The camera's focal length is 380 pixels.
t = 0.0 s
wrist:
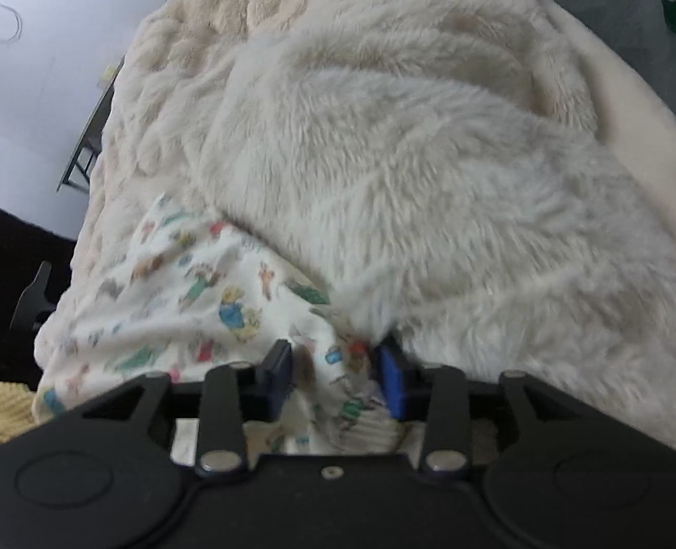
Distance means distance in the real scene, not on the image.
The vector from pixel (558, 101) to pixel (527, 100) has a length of 2.1 cm.
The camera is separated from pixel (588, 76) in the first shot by 19.7 cm.
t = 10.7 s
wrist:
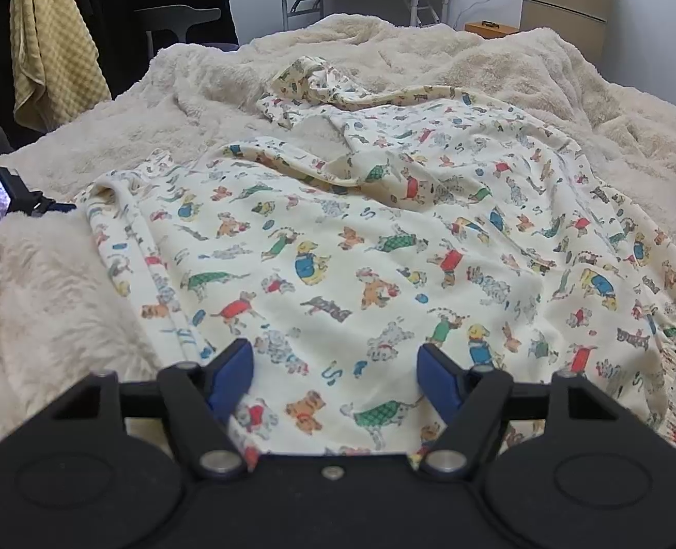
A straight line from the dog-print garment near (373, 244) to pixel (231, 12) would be 250.7 cm long.
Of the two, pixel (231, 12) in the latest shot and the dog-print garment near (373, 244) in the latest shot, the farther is pixel (231, 12) in the latest shot.
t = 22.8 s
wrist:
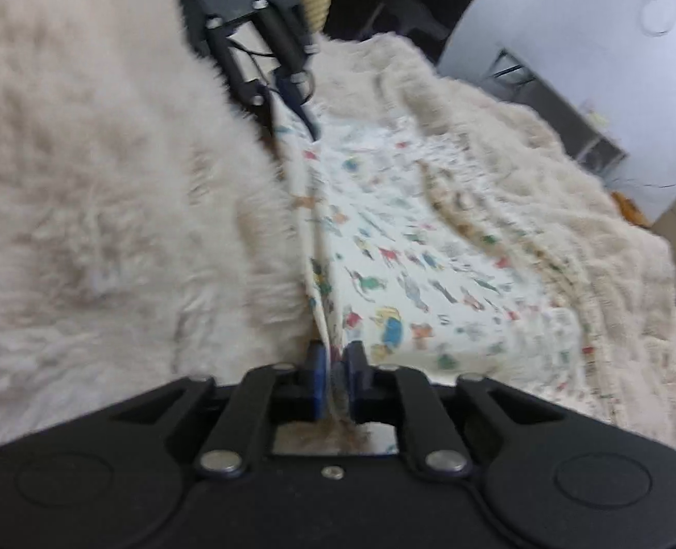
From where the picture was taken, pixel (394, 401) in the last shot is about 9.3 cm away.
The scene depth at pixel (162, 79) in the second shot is 84.9 cm.
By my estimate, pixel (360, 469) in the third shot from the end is 6.0 cm from the camera.
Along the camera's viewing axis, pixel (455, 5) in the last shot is 194.4 cm out.
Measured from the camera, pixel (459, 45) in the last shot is 226.6 cm away.
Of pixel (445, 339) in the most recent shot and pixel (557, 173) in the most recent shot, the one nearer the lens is pixel (445, 339) in the most recent shot.
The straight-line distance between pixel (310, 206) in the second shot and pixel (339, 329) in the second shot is 10.0 cm.
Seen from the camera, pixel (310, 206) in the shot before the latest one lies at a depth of 24.4 cm.
